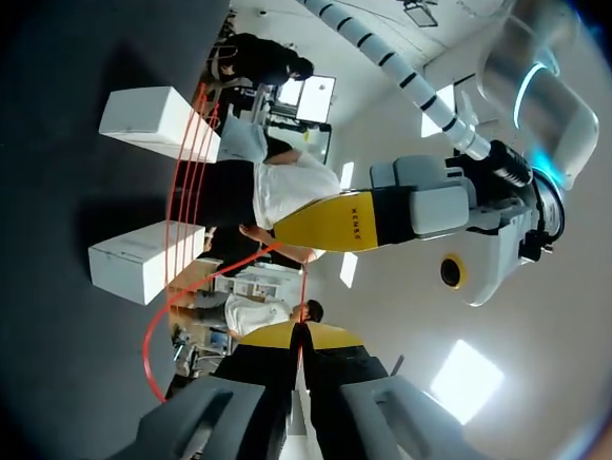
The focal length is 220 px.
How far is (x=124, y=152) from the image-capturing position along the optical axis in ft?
0.83

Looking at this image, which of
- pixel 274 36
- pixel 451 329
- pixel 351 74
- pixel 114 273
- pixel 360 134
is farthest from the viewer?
pixel 360 134

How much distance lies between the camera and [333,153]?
5.69m

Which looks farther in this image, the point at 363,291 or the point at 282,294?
the point at 282,294

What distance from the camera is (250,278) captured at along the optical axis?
15.307 ft

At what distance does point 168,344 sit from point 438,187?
2.409ft

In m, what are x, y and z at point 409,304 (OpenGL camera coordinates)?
(1.131, -0.815, -2.153)

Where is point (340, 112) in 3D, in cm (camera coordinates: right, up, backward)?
(83.5, 277.6, -470.3)

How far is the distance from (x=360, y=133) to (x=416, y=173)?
16.552 ft

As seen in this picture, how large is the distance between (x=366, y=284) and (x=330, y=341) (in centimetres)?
337.4

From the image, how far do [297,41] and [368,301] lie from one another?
152.01 inches

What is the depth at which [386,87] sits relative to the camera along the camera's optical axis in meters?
3.11

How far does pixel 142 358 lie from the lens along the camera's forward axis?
1.144 feet

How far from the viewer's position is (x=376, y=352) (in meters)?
2.48

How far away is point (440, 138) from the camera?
2.01m

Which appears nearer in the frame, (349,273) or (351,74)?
(351,74)

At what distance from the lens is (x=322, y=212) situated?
101 mm

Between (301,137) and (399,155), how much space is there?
3318 mm

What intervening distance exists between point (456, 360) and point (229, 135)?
2.38m

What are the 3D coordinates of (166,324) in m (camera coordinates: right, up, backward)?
(-0.402, -0.277, -0.512)

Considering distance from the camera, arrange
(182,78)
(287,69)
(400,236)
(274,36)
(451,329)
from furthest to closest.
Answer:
(274,36) > (451,329) > (287,69) > (182,78) > (400,236)

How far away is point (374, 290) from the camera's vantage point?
2945mm
